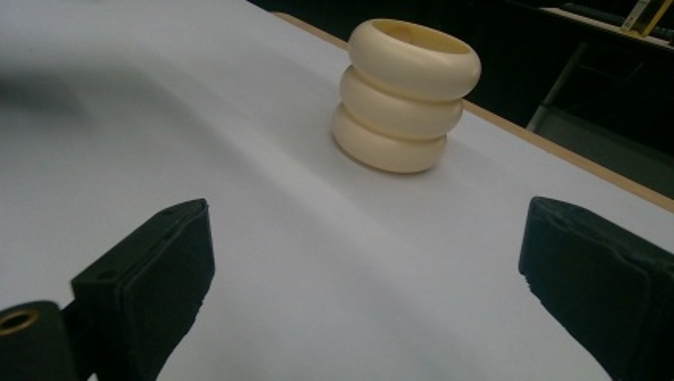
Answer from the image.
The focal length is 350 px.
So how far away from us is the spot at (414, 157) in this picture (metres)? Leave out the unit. 0.276
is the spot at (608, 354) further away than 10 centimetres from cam No
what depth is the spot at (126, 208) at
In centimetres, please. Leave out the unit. 19.9
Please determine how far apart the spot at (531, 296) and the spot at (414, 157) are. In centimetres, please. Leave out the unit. 12.6
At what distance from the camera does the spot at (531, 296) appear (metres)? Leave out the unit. 0.212
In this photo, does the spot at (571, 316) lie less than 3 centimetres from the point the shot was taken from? No
